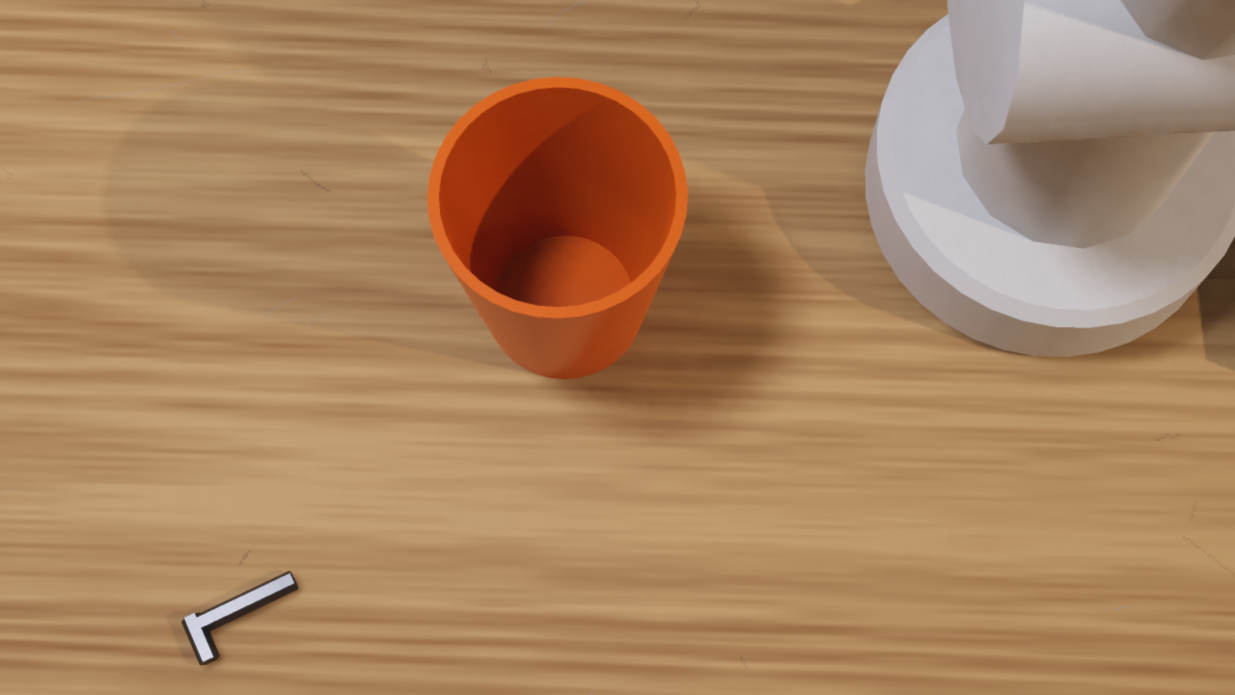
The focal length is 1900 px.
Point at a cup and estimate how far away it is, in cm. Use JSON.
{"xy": [559, 219], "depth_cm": 56.7}
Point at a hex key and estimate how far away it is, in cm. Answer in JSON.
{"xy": [232, 612], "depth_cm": 53.9}
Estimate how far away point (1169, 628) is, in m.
0.54
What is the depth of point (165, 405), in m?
0.56
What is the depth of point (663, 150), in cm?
49.8
